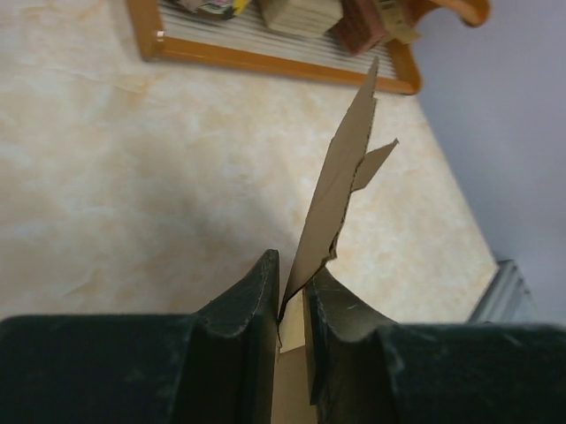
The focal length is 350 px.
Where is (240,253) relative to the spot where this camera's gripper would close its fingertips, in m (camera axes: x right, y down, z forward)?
(-0.046, 0.021, 0.187)

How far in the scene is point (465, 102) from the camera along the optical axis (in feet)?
2.196

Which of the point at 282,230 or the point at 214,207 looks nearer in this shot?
the point at 214,207

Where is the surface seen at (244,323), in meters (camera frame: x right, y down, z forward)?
(-0.009, 0.023, 0.071)

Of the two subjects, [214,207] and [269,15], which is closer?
[214,207]

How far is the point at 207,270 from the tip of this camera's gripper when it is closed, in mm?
179

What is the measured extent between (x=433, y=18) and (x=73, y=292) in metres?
0.737

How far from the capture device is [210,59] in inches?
13.89

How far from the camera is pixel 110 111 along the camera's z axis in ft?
0.974

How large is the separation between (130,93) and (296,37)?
27.0 cm

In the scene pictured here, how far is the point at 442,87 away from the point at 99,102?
634 millimetres

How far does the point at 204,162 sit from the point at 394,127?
0.376 m

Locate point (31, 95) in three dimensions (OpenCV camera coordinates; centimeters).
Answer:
(-19.7, -9.0, 26.3)

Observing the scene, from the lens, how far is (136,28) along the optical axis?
32.3 cm

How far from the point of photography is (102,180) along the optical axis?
277 mm

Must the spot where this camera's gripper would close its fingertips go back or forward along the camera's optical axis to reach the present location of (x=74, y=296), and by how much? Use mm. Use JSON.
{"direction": "forward", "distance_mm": 94}

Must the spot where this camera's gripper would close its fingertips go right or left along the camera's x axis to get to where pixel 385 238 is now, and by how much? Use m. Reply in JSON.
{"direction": "right", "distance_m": 0.136}

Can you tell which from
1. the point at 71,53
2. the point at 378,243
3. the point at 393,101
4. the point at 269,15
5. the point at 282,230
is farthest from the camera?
the point at 393,101

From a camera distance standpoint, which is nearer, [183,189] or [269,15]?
[183,189]

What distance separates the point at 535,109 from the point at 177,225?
25.27 inches

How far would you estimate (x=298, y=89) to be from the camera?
18.13 inches

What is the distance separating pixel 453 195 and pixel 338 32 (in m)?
0.363

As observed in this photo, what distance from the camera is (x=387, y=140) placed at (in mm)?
562

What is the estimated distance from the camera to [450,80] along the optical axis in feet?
2.211

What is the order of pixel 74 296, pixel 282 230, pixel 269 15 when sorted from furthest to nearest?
pixel 269 15 → pixel 282 230 → pixel 74 296

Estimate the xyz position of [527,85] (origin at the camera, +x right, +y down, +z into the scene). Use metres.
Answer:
(0.420, -0.223, 0.598)

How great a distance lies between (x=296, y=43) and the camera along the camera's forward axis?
1.580 ft
